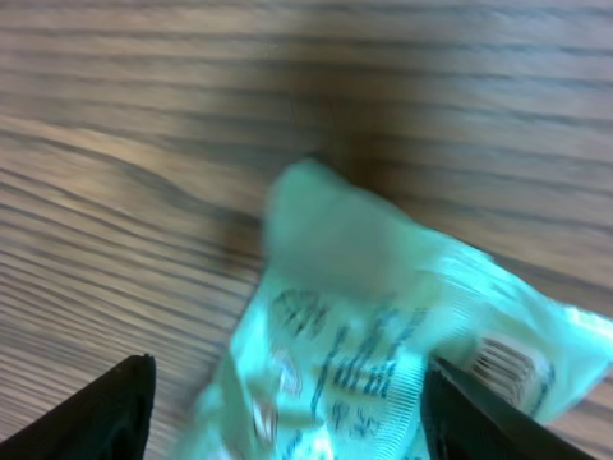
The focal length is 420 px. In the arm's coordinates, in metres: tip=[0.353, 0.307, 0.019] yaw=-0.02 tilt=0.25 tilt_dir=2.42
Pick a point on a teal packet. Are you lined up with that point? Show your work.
Teal packet: pixel (382, 295)
Going straight down, the gripper lands at: (296, 346)
Offset right in the picture ≈ 0.021 m
Offset up in the picture ≈ 0.015 m
Picture right, in the arm's axes = (cos(yaw), sin(yaw)) = (cos(-0.02), sin(-0.02)) = (1.000, -0.020)
Picture up, in the arm's axes = (-sin(yaw), cos(yaw)) = (0.020, 1.000)
Move = offset right · picture right + offset up · picture up = 0.021 · (1.000, -0.020) + 0.015 · (0.020, 1.000) = (0.021, 0.015) m
Goal = tip + move = (0.353, 0.307) + (0.021, 0.015) = (0.374, 0.322) m
Distance to move = √(0.021² + 0.015²) = 0.026 m
Lined up (within 0.02 m)? 0.026 ≥ 0.02, so no
